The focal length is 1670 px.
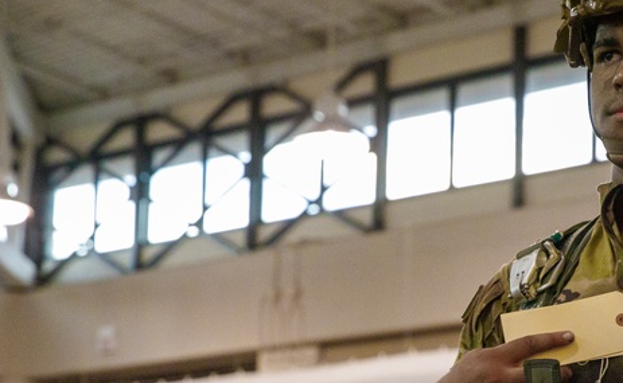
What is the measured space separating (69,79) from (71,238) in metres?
2.56

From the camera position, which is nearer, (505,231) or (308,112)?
(505,231)

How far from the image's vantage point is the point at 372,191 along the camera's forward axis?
22833 mm

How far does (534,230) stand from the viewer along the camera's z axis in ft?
64.2

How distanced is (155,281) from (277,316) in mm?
2488

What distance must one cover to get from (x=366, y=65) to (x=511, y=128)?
8.87 ft

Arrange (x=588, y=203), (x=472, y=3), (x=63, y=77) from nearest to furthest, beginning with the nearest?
(x=588, y=203) < (x=472, y=3) < (x=63, y=77)

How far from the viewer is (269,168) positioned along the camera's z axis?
79.3 ft

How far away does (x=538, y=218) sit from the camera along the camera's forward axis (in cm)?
1952

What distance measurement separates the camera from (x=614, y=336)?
2.49m

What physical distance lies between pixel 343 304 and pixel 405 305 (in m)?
1.06

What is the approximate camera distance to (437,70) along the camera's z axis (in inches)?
884

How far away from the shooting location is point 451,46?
22421 millimetres

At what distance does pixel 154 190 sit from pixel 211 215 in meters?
1.39

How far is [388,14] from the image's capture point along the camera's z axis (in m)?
22.9

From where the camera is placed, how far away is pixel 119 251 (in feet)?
85.3

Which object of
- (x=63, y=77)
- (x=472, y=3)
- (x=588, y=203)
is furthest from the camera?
(x=63, y=77)

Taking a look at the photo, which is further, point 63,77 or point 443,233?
point 63,77

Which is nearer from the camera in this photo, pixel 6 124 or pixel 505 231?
pixel 505 231

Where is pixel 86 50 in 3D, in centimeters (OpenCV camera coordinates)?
(-331, -208, 2483)

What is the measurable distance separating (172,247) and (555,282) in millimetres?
22345

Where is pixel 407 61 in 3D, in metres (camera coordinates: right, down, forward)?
(1.31, -1.79, 22.86)

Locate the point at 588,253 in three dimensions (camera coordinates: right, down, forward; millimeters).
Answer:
(486, 109, 2903)
